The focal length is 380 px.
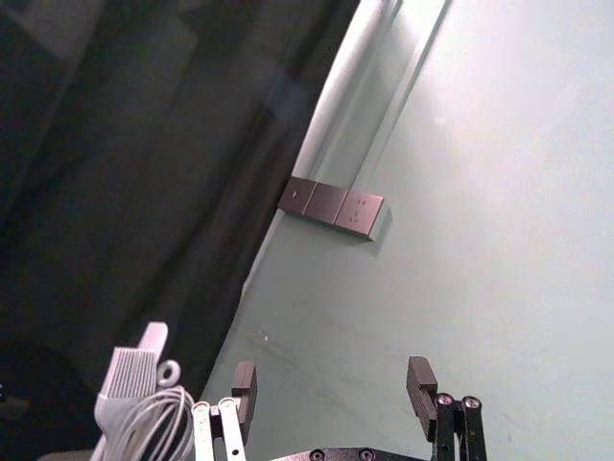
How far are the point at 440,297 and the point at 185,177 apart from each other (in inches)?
22.76

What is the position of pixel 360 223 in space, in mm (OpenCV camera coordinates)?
(112, -17, 785)

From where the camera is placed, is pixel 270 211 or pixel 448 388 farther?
pixel 270 211

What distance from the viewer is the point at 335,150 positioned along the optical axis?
3.064ft

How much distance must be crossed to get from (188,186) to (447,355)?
0.620 metres

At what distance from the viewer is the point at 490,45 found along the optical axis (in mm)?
794

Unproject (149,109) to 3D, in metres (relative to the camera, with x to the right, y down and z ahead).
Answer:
(-0.314, -0.245, 0.751)

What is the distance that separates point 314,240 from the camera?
87.6cm

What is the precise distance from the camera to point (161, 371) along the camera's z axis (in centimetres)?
27.7

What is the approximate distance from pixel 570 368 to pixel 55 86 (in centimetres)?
94.4

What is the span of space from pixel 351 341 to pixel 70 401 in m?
0.499

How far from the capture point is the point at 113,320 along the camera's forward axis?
801 millimetres

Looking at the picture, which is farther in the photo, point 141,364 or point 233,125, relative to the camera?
point 233,125

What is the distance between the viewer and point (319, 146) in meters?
0.959

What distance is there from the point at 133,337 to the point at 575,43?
42.23 inches

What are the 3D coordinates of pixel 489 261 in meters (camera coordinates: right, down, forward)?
(0.324, 0.054, 0.666)

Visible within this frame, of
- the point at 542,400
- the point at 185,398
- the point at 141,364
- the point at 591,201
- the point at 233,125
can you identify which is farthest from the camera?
the point at 233,125

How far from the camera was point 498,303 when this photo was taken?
637mm

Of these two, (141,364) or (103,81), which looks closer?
(141,364)

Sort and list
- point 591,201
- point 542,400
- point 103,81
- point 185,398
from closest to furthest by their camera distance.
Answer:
point 185,398
point 542,400
point 591,201
point 103,81

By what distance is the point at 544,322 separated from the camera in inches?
23.45

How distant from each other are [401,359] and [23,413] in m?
0.558

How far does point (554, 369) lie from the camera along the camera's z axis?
1.871ft
